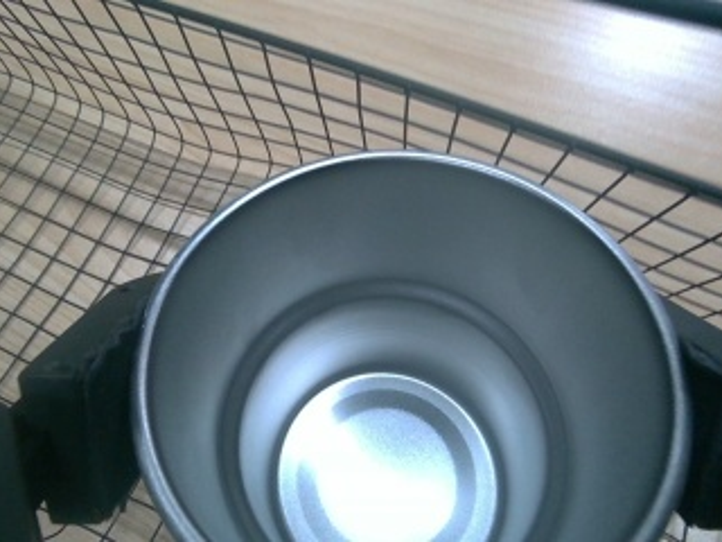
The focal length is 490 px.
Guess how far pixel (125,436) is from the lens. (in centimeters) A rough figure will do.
~7 cm

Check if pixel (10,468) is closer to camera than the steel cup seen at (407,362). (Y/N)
Y

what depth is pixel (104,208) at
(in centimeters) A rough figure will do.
~19 cm

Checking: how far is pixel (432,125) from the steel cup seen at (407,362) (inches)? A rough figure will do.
~5 in

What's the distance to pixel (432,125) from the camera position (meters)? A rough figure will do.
~0.21 m

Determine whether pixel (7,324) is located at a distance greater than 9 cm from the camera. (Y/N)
Y

